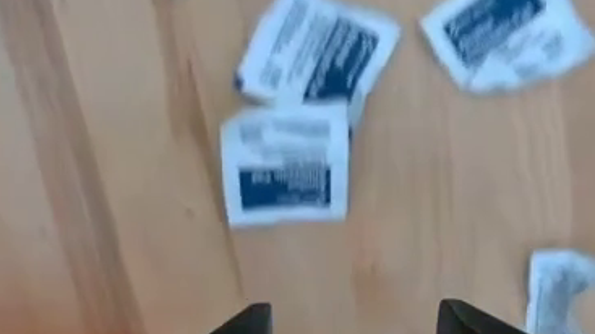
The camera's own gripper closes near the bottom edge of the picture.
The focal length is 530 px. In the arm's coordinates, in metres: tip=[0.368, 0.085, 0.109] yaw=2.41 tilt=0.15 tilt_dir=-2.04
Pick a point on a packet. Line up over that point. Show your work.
Packet: at (284, 141)
Going straight down, the gripper lands at: (338, 220)
Offset right in the image ~ -0.022 m
Offset up in the image ~ 0.031 m
Image right, in the arm's axes = (cos(yaw), sin(yaw)) = (cos(2.41), sin(2.41)) = (-0.744, 0.668)
Image up, in the arm's axes = (-sin(yaw), cos(yaw)) = (-0.668, -0.744)
Move = offset right * image right + offset up * image up = -0.022 * (-0.744, 0.668) + 0.031 * (-0.668, -0.744) = (-0.004, -0.038) m
Target = tip + move = (0.368, 0.085) + (-0.004, -0.038) = (0.364, 0.047) m
Distance to move = sqrt((-0.004)**2 + (-0.038)**2) = 0.038 m
Lined up before the move (within 0.02 m)? 0.038 >= 0.02, so no
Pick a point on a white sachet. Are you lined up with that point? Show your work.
White sachet: at (511, 36)
Going straight down, the gripper lands at: (338, 220)
Offset right in the image ~ 0.064 m
Offset up in the image ~ 0.071 m
Image right, in the arm's axes = (cos(yaw), sin(yaw)) = (cos(2.41), sin(2.41)) = (-0.744, 0.668)
Image up, in the arm's axes = (-sin(yaw), cos(yaw)) = (-0.668, -0.744)
Move = offset right * image right + offset up * image up = 0.064 * (-0.744, 0.668) + 0.071 * (-0.668, -0.744) = (-0.095, -0.010) m
Target = tip + move = (0.368, 0.085) + (-0.095, -0.010) = (0.273, 0.075) m
Distance to move = sqrt((-0.095)**2 + (-0.010)**2) = 0.096 m
Lined up (within 0.02 m)? 0.096 >= 0.02, so no
